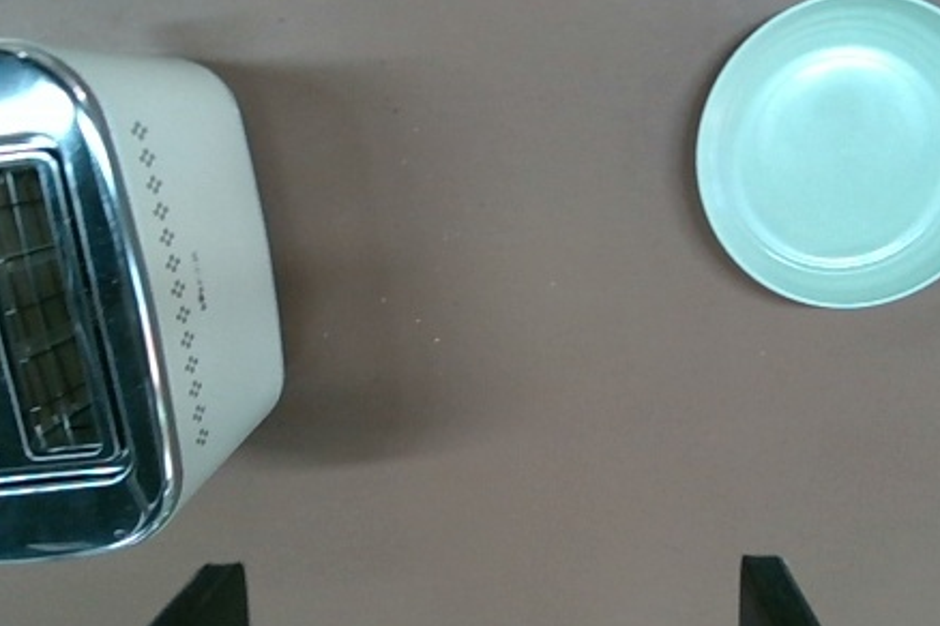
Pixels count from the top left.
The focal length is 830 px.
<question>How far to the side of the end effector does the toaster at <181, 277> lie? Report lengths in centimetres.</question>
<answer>Left by 17.7 centimeters</answer>
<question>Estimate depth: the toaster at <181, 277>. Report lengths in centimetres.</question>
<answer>Roughly 41.8 centimeters</answer>
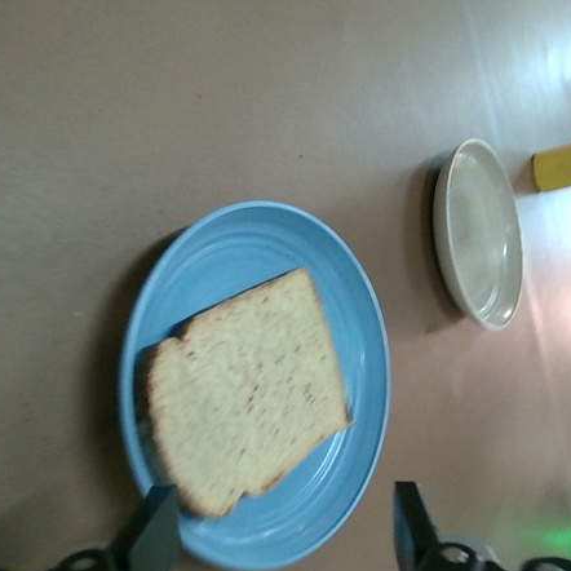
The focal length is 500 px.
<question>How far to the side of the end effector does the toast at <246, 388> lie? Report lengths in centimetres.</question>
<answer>Left by 2.9 centimeters</answer>
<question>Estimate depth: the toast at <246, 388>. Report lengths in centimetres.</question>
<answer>Roughly 26.5 centimeters</answer>
